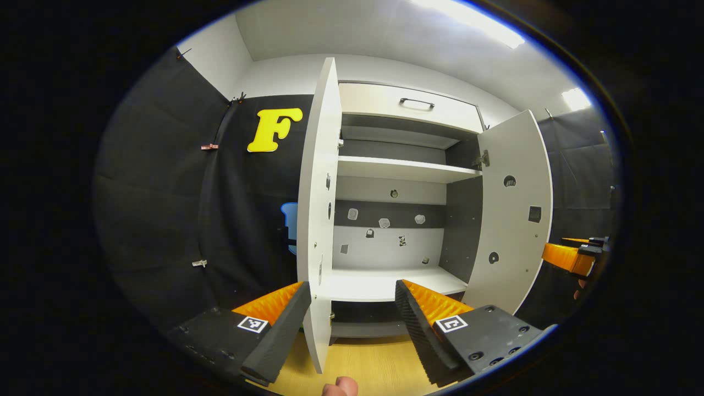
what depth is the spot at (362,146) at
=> 9.1 in.
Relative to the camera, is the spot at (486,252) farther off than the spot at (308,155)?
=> Yes
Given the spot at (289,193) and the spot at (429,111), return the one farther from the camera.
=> The spot at (289,193) is the farther one.
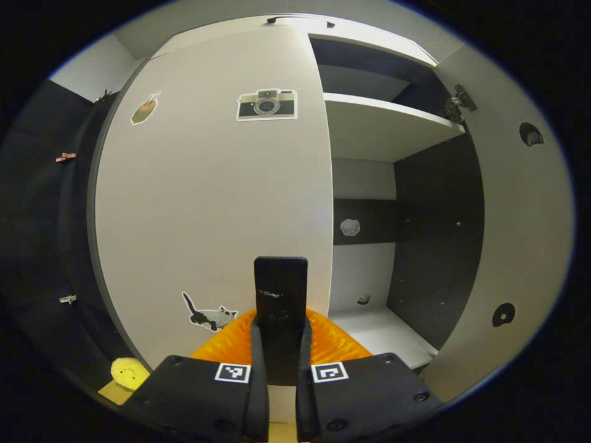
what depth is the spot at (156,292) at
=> 5.8 in.
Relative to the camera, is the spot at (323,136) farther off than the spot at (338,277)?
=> No
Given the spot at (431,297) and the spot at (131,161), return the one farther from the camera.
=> The spot at (431,297) is the farther one.
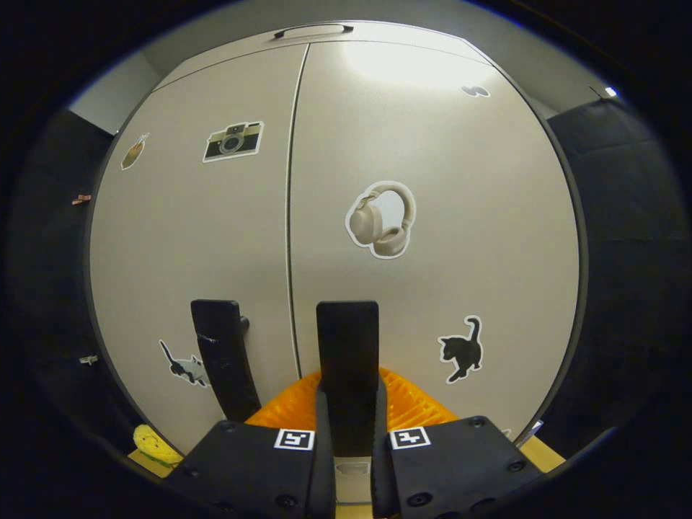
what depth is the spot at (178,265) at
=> 5.4 in.
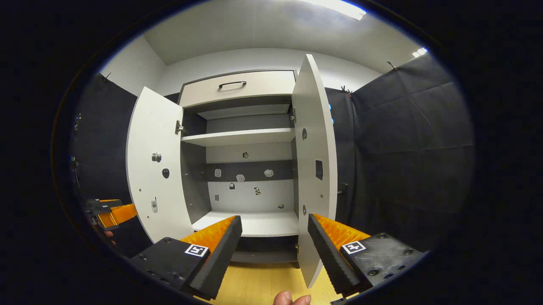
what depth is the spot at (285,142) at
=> 30.2 in.
